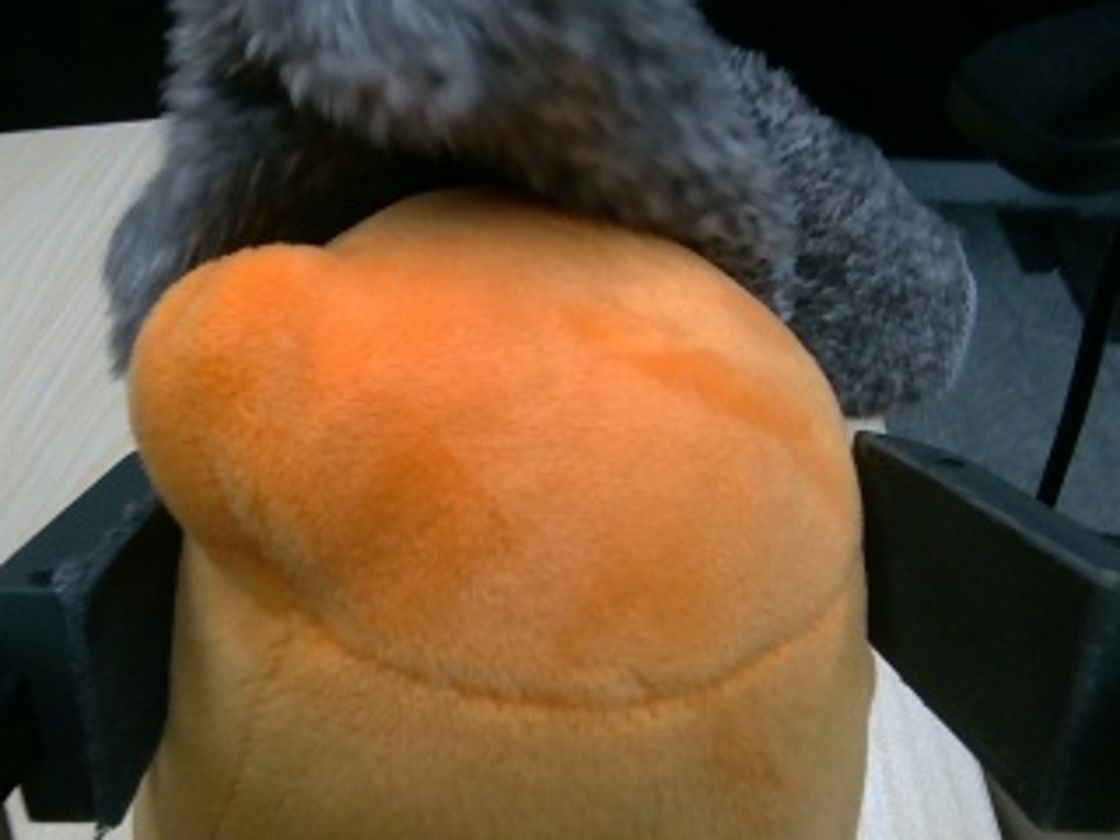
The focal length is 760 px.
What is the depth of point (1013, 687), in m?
0.066
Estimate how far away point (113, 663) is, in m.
0.066
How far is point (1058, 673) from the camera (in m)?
0.062
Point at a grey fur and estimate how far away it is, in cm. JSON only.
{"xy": [348, 103], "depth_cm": 8.4}
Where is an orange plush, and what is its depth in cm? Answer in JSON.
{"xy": [491, 428], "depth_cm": 6.1}
